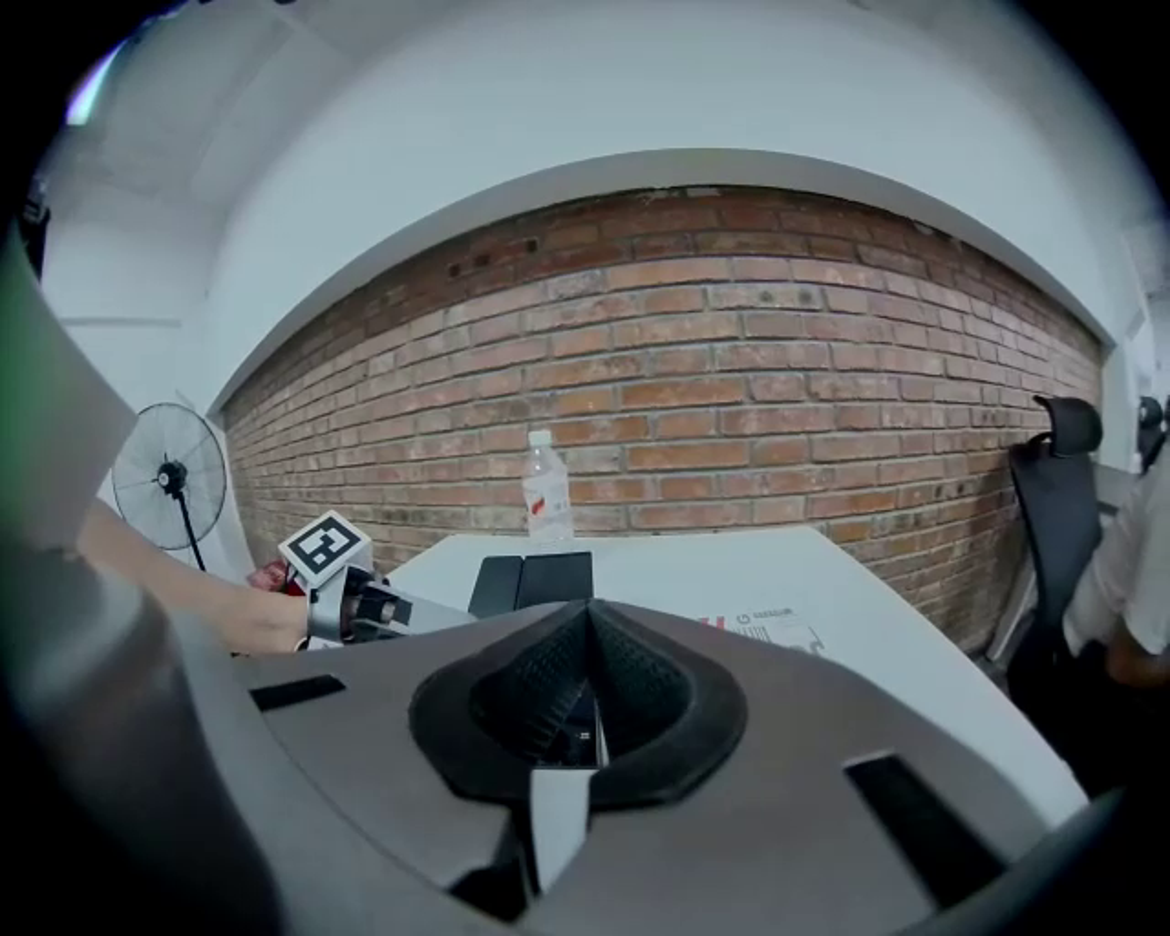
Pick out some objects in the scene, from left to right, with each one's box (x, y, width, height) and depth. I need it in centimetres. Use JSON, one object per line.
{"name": "clear plastic bottle", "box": [523, 430, 51, 115], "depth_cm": 39.6}
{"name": "white printed paper", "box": [698, 607, 130, 49], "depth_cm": 20.8}

